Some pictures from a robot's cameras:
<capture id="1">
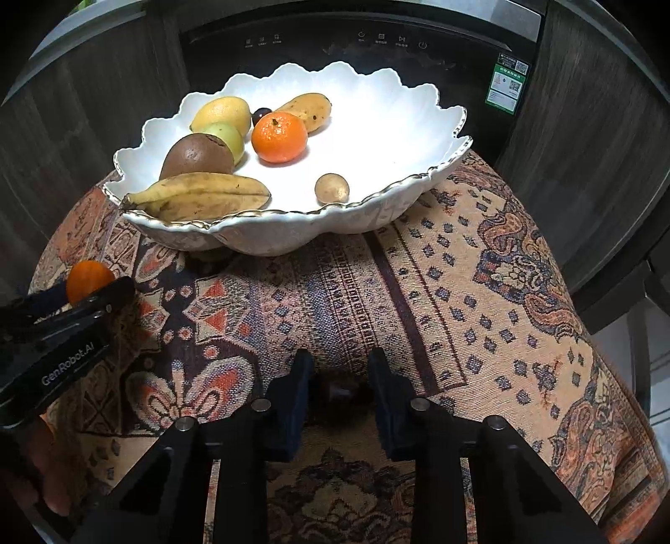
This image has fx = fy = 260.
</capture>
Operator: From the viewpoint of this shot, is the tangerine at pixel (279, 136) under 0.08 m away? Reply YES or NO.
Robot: NO.
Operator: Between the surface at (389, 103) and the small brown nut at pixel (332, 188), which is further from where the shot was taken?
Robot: The surface at (389, 103).
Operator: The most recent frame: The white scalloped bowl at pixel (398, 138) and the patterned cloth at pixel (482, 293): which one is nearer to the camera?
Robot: The patterned cloth.
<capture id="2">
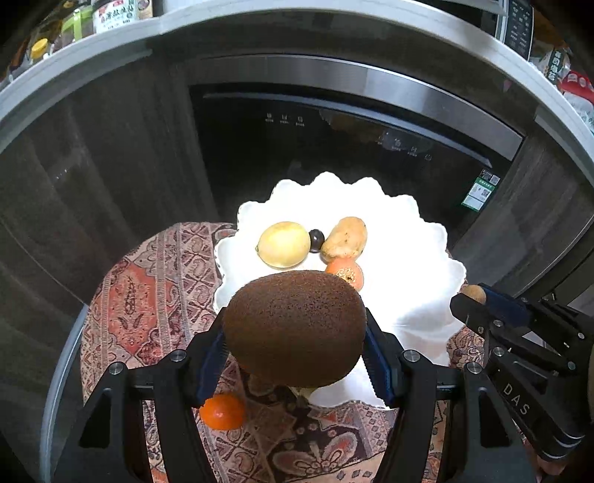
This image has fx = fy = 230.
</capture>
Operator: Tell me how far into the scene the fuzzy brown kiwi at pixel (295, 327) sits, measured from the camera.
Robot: 0.078 m.
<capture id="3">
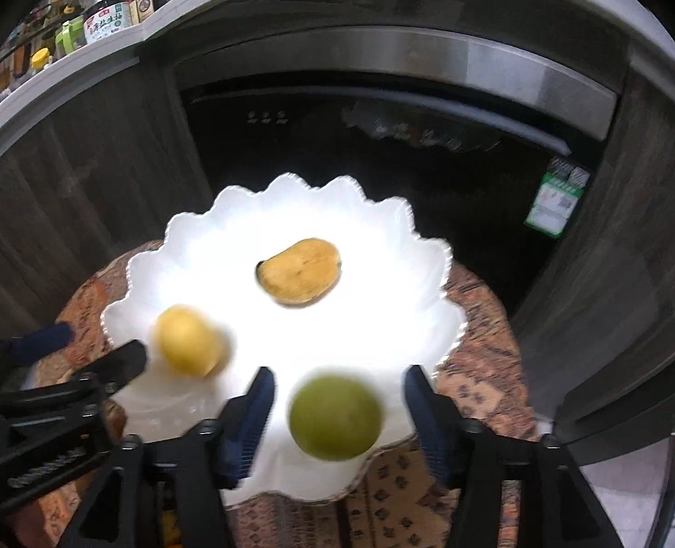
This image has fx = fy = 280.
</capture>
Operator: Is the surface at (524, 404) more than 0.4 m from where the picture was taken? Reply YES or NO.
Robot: NO.
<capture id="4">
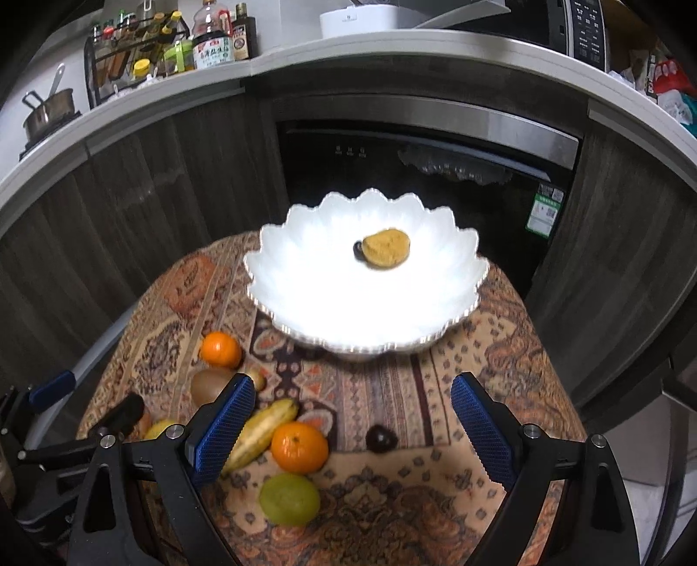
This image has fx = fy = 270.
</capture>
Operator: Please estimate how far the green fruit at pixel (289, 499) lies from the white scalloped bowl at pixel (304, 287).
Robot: 0.254 m.
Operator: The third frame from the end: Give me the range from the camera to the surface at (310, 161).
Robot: 0.391 m.
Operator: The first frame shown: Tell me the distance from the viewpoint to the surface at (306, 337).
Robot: 0.135 m.
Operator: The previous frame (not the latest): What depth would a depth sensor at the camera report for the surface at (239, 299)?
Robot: 0.258 m.
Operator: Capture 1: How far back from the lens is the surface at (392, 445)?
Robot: 0.067 m.
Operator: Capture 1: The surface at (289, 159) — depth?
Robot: 0.194 m.
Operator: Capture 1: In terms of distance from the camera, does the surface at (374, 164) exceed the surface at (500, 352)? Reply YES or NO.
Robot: YES.
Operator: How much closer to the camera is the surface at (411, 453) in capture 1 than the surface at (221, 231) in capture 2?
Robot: 0.261 m.
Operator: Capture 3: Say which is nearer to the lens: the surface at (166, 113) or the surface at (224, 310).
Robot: The surface at (224, 310).
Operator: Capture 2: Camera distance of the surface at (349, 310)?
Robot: 0.084 m.
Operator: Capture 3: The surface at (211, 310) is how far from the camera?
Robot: 0.250 m.
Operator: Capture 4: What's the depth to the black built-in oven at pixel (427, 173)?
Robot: 0.411 m.
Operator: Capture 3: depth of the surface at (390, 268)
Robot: 0.237 m.
